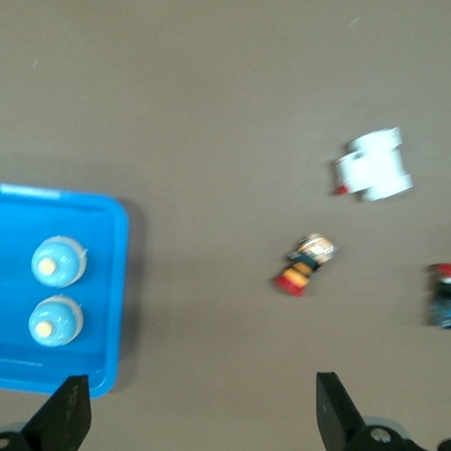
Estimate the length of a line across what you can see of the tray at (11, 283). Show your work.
Actual size ≈ 26.2 cm
Edge pixels: (3, 387), (19, 186)
Size in the image = sqrt((19 - 3)^2 + (387 - 186)^2) = 202 px
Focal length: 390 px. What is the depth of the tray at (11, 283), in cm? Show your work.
Depth = focal length * actual size / size in the image = 390 * 26.2 / 202 = 50.6 cm
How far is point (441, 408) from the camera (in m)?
0.512
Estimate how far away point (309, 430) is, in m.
0.521
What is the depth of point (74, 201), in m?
0.477
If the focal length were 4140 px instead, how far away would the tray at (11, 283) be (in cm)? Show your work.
Depth = focal length * actual size / size in the image = 4140 * 26.2 / 202 = 537.0 cm
